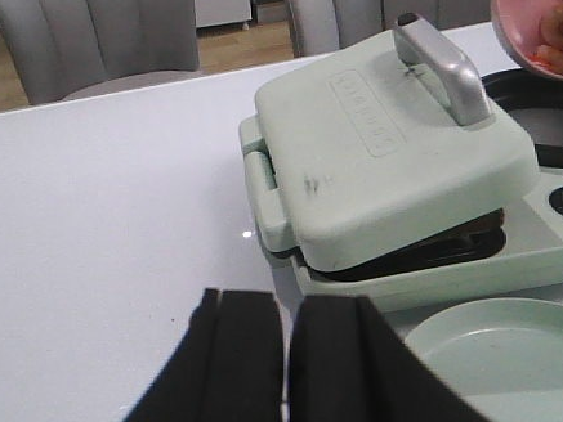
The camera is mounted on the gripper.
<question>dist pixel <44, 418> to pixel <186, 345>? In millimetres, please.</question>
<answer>About 376 millimetres</answer>
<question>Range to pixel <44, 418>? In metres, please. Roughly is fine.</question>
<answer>About 0.42 metres</answer>
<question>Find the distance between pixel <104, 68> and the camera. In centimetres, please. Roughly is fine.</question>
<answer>About 168 centimetres</answer>
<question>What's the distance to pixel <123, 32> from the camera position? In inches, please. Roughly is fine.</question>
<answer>About 65 inches</answer>
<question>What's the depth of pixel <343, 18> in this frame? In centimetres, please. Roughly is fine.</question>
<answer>About 135 centimetres</answer>
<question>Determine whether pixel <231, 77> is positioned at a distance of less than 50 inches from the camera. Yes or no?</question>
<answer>Yes</answer>
